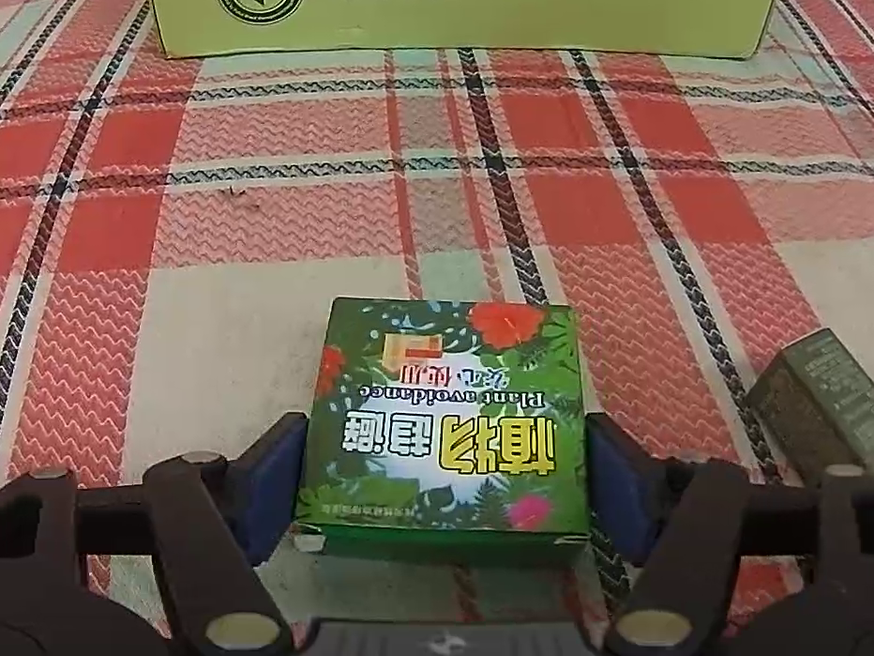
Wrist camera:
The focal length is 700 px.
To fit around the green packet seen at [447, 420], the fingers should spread 56 millimetres.
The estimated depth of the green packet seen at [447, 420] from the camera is 141 millimetres.
